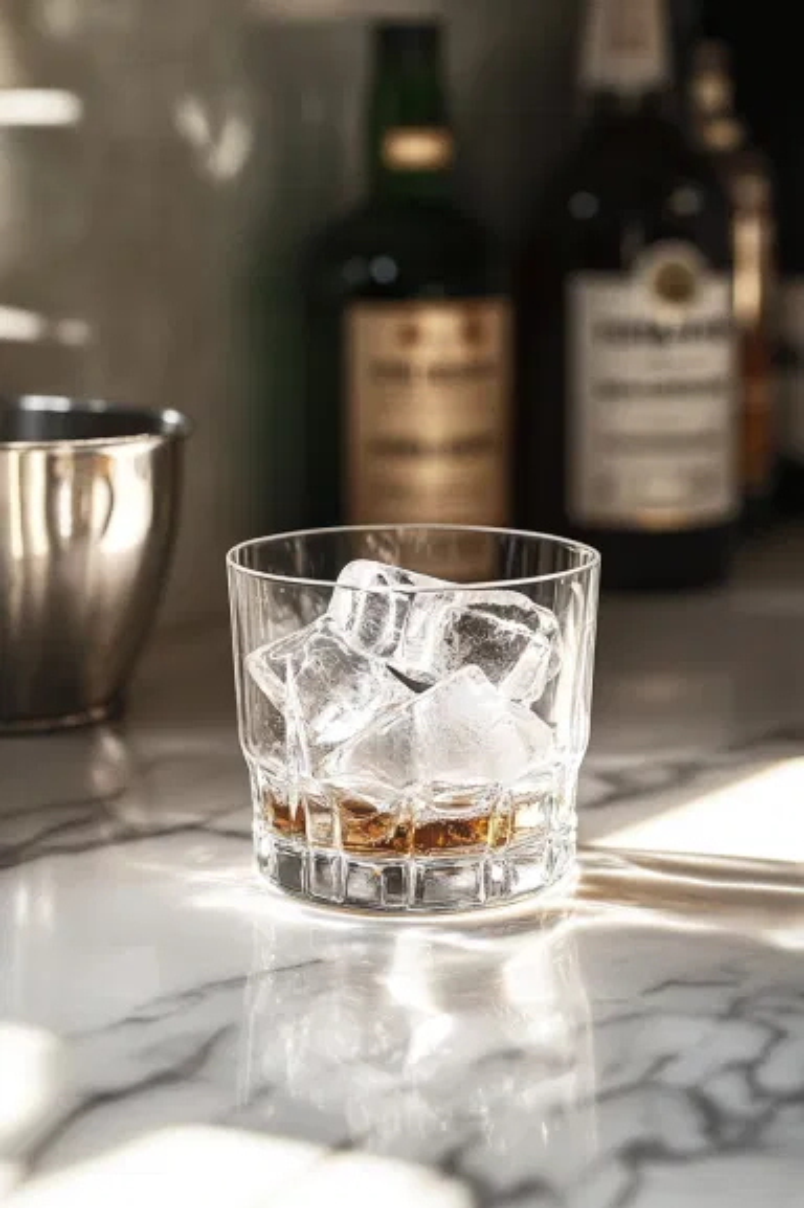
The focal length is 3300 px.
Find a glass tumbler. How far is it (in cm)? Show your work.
Position in the image: (413, 710)
Edge pixels: (409, 526), (417, 907)
Apparent size = √((417 − 409)² + (907 − 526)²) = 381 px
Physical size ≈ 8.6 cm
Depth = focal length × physical size ÷ apparent size = 3300 × 8.6 ÷ 381 = 74.5 cm
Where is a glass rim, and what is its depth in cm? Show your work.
Position in the image: (382, 528)
Edge pixels: (227, 553), (599, 557)
Apparent size = √((599 − 227)² + (557 − 553)²) = 372 px
Physical size ≈ 8.7 cm
Depth = focal length × physical size ÷ apparent size = 3300 × 8.7 ÷ 372 = 77.2 cm
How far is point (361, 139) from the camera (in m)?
1.16
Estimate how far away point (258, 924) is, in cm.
74.5
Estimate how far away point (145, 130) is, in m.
1.03
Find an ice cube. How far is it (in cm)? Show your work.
Position in the image: (449, 737)
Edge pixels: (329, 756), (547, 725)
Apparent size = √((547 − 329)² + (756 − 725)²) = 220 px
Physical size ≈ 4.9 cm
Depth = focal length × physical size ÷ apparent size = 3300 × 4.9 ÷ 220 = 73.5 cm
